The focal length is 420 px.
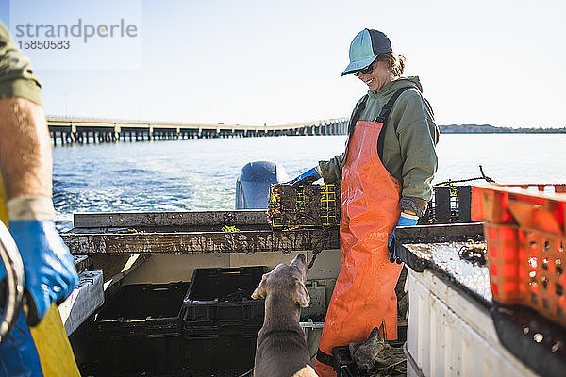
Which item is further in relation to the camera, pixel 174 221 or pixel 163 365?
pixel 174 221

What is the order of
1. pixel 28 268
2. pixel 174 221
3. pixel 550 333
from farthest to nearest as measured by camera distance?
pixel 174 221, pixel 28 268, pixel 550 333

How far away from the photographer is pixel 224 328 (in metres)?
3.89

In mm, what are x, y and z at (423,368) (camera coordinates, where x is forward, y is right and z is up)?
(2090, 691, -891)

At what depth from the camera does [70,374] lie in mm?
2439

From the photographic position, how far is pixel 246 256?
5051mm

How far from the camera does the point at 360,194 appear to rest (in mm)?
3191

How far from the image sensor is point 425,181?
3004mm

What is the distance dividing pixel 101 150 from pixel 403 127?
66625 millimetres

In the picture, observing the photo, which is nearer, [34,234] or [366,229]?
[34,234]

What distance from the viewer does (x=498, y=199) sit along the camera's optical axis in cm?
136

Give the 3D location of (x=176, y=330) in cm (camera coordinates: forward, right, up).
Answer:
(391, -98, -131)

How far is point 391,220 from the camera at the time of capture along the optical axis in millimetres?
3137

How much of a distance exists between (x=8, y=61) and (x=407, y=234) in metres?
2.27

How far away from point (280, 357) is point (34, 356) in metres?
1.36

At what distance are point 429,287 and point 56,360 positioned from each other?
1.99m

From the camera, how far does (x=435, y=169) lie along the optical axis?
3.06 m

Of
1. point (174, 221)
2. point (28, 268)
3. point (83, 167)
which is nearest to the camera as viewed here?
point (28, 268)

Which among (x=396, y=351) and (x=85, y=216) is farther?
(x=85, y=216)

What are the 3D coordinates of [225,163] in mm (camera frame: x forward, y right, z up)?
(32594, -4390, 1923)

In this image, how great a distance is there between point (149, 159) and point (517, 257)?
135 ft

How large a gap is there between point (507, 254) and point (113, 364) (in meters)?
3.69

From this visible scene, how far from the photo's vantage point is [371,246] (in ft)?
10.2
